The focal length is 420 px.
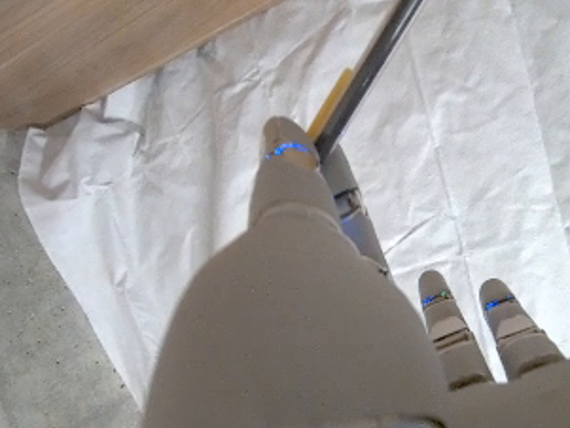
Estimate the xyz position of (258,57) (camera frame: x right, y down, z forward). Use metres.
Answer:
(-0.029, -0.190, 0.621)

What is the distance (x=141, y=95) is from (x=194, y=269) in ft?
0.919

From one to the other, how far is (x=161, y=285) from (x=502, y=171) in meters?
0.609

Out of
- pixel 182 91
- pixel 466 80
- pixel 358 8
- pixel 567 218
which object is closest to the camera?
pixel 567 218

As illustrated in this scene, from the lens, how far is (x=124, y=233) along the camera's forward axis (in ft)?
2.690

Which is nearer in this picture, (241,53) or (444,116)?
(444,116)

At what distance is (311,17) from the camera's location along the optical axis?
578 millimetres

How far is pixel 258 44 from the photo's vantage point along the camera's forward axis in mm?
621

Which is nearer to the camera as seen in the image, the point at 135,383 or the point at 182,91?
the point at 182,91

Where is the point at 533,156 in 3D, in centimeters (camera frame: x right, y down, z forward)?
(27.9, -6.1, 44.3)

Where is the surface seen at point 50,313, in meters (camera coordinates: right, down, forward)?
(-0.420, 0.175, 0.843)

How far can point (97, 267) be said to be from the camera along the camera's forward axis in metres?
0.826

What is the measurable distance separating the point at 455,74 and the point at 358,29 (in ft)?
0.434

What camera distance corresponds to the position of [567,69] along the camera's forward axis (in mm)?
421

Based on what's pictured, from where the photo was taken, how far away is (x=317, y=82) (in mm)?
574

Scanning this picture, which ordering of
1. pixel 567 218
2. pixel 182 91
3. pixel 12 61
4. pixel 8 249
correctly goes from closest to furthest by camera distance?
pixel 567 218 → pixel 12 61 → pixel 182 91 → pixel 8 249

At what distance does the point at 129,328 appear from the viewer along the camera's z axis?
844 mm

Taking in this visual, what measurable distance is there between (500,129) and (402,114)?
4.67 inches

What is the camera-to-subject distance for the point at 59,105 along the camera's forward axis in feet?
2.633

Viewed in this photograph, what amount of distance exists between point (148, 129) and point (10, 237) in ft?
0.982

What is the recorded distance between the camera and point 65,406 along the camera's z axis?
2.672ft

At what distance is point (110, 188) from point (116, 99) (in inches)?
5.41

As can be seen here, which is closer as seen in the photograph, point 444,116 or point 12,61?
point 444,116
